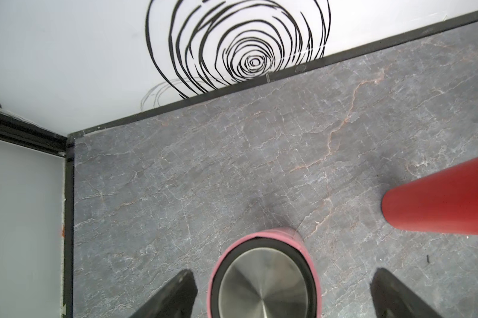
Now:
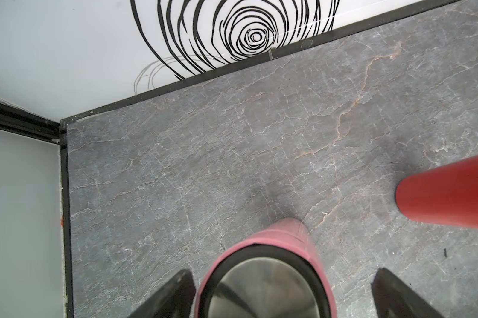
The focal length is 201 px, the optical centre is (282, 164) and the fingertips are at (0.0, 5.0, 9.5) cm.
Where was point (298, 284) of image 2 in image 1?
[291, 269]
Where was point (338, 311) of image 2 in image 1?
[330, 314]
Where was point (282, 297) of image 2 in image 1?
[278, 279]
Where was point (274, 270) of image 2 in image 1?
[273, 257]
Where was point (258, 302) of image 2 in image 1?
[259, 282]
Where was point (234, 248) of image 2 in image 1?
[240, 241]
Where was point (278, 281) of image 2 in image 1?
[276, 266]
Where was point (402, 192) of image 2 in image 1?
[387, 202]
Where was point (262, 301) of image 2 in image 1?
[262, 282]
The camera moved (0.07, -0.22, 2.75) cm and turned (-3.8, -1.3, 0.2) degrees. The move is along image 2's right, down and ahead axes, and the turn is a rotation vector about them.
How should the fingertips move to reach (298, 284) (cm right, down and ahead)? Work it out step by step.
In image 1: (291, 269)
Lens distortion: small
Corrected for the turn = (291, 269) rotated by (3.8, 1.3, -0.2) degrees = (296, 253)
Disparity in y = 253 - 284 = -31 px
Pixels from centre = 253 - 164 = 89 px
Depth = (focal length * move down - pixels from centre * move ahead) / disparity = (201 * (-0.22) - 89 * 2.75) / (-31) = (-44.22 - 244.75) / (-31) = -288.97 / (-31) = 9.3 cm
Right of the camera ≈ 0.7 cm
Down from the camera ≈ 5.3 cm
Offset = (right, down, depth) - fingertips = (0.7, 5.3, 9.3) - (0.0, 5.0, 9.5) = (0.7, 0.3, -0.2) cm
Between the fingers? yes
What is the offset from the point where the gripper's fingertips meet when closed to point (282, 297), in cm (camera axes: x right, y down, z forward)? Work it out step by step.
In image 1: (278, 279)
Lens distortion: small
Corrected for the turn = (278, 279) rotated by (3.8, 1.3, -0.2) degrees = (283, 262)
Disparity in y = 262 - 297 = -35 px
Pixels from centre = 262 - 164 = 98 px
Depth = (focal length * move down - pixels from centre * move ahead) / disparity = (201 * (-0.22) - 98 * 2.75) / (-35) = (-44.22 - 269.5) / (-35) = -313.72 / (-35) = 9.0 cm
Right of the camera ≈ 0.0 cm
Down from the camera ≈ 5.6 cm
Offset = (right, down, depth) - fingertips = (0.0, 5.6, 9.0) - (0.0, 5.0, 9.5) = (0.0, 0.6, -0.5) cm
Between the fingers? yes
